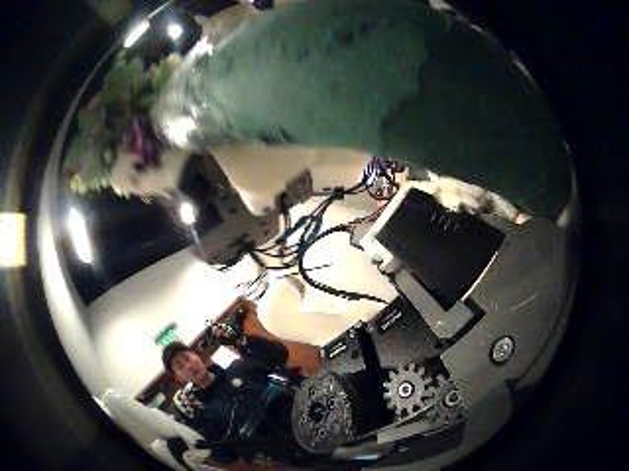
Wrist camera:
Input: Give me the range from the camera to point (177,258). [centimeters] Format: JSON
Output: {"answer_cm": 180.5}
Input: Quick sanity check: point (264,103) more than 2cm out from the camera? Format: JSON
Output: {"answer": true}
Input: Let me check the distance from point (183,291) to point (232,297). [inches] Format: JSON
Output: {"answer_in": 26.4}
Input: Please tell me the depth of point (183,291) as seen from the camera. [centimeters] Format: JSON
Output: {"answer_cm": 139.1}
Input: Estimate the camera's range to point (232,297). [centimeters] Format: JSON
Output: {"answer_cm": 150.6}
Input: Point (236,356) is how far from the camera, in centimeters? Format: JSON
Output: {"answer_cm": 103.8}
